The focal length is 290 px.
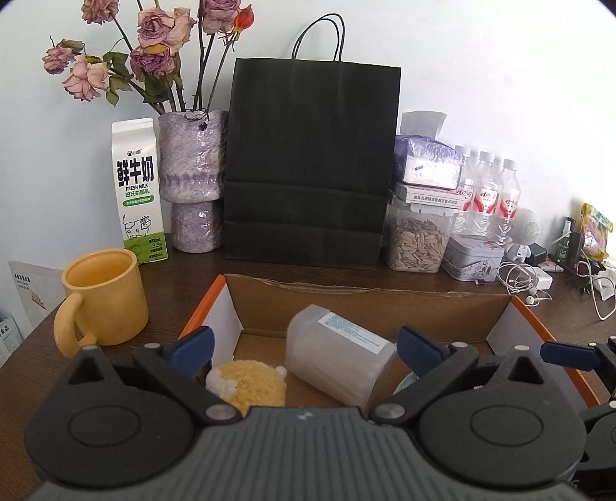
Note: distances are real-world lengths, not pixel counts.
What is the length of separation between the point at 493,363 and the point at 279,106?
0.411 m

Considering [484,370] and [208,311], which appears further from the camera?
[208,311]

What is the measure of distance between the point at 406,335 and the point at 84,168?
2.422 ft

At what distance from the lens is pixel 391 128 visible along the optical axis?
0.373 meters

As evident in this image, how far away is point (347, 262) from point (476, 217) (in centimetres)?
28.5

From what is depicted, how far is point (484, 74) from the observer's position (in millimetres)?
411

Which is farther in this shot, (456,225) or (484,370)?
(456,225)

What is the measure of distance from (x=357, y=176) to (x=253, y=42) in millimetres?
321

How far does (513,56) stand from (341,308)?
0.642 m

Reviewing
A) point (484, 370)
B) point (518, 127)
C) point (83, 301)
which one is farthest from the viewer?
point (518, 127)

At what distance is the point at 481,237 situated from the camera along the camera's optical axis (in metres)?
0.484

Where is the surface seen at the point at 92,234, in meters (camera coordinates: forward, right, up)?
(0.581, -0.544, 0.056)

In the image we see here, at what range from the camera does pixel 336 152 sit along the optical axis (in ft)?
1.313

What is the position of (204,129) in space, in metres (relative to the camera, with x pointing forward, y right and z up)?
(0.379, -0.151, 0.189)

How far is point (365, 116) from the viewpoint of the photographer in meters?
0.374

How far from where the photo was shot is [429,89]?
0.438 m

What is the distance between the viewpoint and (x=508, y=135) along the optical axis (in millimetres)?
458

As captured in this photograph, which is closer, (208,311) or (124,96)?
(208,311)

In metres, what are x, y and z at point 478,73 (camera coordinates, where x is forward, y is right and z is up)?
(0.412, 0.345, 0.367)

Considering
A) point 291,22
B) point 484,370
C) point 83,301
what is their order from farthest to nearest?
point 291,22, point 83,301, point 484,370

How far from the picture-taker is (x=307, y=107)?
0.380 m

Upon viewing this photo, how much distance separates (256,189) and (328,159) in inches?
4.66

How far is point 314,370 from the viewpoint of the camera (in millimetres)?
221
